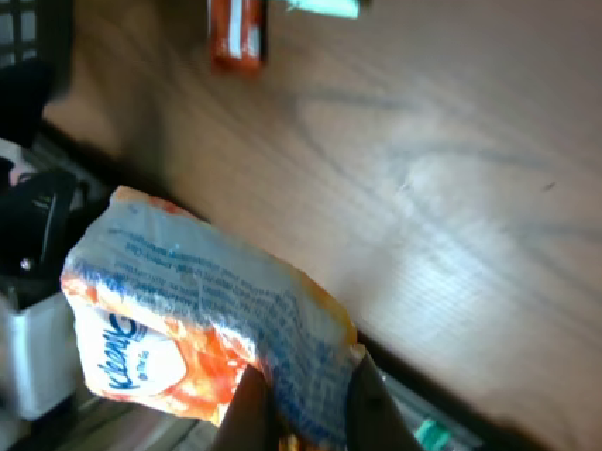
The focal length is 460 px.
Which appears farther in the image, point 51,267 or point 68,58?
point 68,58

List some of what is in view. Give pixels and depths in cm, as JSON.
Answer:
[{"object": "bar", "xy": [234, 28], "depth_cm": 33.0}, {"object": "crinkled orange-and-white packet", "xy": [191, 324], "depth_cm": 7.6}]

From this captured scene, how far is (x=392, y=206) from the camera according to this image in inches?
13.41

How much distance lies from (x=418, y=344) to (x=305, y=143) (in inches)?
7.46

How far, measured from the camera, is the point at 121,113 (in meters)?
0.467

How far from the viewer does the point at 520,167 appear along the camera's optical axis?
280mm

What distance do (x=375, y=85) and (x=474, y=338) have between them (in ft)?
0.664

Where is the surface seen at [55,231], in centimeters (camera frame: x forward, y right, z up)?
(25.4, -13.7, -0.3)

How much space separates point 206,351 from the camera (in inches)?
3.18

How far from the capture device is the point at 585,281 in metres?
0.286

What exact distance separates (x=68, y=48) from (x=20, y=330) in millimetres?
282

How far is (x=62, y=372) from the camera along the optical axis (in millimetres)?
497

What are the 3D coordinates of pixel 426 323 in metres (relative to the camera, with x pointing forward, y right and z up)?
(0.367, 0.101, -0.078)

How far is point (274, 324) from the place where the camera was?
76 mm

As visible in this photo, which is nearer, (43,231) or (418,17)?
(43,231)

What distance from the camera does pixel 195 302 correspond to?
7.8 centimetres

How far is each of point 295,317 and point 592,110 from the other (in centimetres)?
24.6

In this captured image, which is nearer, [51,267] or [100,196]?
[51,267]
